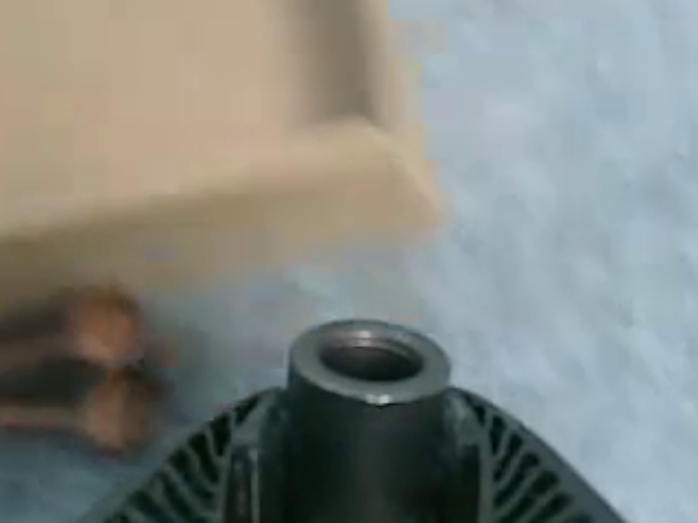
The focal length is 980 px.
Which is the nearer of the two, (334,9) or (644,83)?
(644,83)

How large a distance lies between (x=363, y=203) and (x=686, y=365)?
7.9 centimetres

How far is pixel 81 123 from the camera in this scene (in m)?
0.27

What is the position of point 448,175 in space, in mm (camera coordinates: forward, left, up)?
(236, -24, 21)

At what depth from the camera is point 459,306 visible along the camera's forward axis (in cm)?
22.8

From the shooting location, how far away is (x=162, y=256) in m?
0.22

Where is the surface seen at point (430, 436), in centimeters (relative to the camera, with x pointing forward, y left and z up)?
(11.7, -1.0, -2.1)

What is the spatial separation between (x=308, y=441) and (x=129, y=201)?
0.309 feet

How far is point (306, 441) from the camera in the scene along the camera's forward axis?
4.60 inches

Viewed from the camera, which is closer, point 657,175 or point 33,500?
point 657,175

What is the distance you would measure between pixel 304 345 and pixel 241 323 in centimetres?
12.0

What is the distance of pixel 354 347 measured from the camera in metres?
0.13

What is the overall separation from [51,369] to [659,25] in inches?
6.69

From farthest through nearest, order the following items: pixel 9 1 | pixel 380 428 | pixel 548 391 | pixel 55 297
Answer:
pixel 9 1
pixel 55 297
pixel 548 391
pixel 380 428

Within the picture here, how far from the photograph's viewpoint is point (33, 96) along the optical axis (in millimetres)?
271

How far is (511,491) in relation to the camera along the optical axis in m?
0.11

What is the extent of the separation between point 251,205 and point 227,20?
0.08 metres

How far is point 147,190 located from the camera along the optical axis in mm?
195

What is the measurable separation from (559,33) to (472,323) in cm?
7.5

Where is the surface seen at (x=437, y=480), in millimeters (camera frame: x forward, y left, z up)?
(121, -11, -27)

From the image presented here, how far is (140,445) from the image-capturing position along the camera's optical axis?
23.2 centimetres

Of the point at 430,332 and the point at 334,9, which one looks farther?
the point at 334,9

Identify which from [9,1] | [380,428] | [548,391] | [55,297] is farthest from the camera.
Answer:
[9,1]
